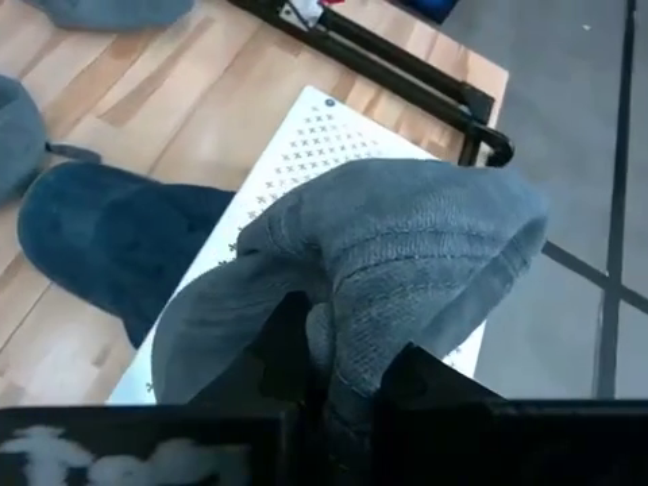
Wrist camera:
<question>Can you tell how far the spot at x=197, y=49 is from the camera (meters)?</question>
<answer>That's 0.587 meters.</answer>
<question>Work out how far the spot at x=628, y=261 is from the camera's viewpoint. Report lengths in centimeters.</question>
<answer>It's 199.2 centimeters away.</answer>
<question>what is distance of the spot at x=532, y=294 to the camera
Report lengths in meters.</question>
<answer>1.725 meters.</answer>
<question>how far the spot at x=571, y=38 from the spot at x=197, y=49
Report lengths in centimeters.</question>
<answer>Approximately 269.0 centimeters.</answer>
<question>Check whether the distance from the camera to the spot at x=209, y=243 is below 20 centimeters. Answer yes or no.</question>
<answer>No.</answer>
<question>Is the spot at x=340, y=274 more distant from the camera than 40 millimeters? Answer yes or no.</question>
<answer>Yes.</answer>
